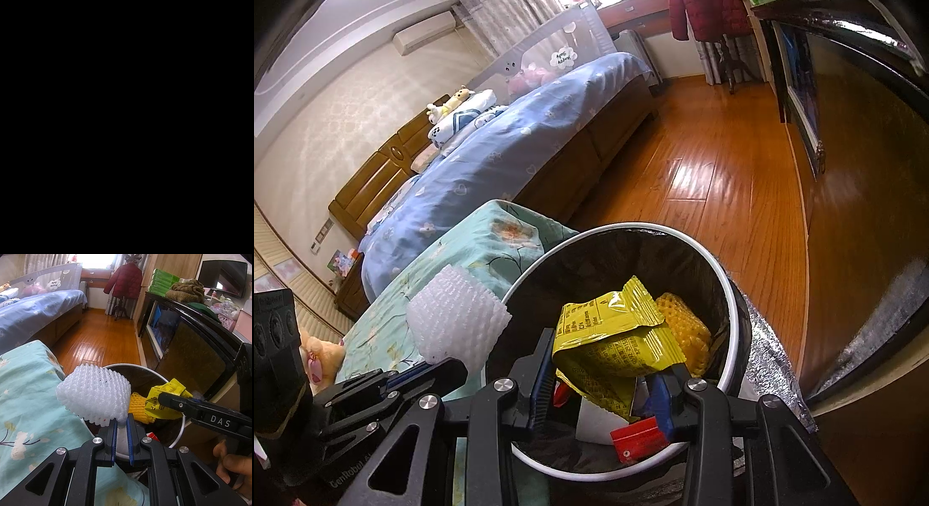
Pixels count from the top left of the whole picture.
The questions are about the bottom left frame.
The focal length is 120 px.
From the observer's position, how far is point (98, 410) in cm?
9.9

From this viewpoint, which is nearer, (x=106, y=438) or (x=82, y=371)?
(x=106, y=438)

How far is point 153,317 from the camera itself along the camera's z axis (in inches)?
36.55

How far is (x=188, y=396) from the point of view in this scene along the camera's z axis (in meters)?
0.169

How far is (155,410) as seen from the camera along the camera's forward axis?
168 mm

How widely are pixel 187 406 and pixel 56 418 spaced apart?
160 millimetres

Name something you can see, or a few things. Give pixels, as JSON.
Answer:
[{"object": "teal flowered cover", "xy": [9, 401]}, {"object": "blue quilt", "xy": [13, 320]}, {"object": "white foam net", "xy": [95, 397]}, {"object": "dark glass-fronted cabinet", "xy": [193, 357]}, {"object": "red coat", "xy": [125, 277]}]

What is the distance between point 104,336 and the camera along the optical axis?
4.428 feet

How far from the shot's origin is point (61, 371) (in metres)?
0.241

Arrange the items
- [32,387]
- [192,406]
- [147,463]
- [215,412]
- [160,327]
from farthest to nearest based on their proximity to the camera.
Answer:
1. [160,327]
2. [32,387]
3. [192,406]
4. [215,412]
5. [147,463]

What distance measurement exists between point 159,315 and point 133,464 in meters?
0.927

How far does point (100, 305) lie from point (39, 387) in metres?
2.472

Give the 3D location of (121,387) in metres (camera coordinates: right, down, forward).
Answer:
(-0.005, 0.009, 0.127)

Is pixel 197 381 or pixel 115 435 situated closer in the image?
pixel 115 435

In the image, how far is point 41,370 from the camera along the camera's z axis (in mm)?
177

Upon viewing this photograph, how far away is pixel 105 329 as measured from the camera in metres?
1.482

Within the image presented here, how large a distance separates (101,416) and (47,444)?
83mm

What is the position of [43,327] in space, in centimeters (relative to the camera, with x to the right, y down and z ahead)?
(-58.0, -39.2, 64.5)
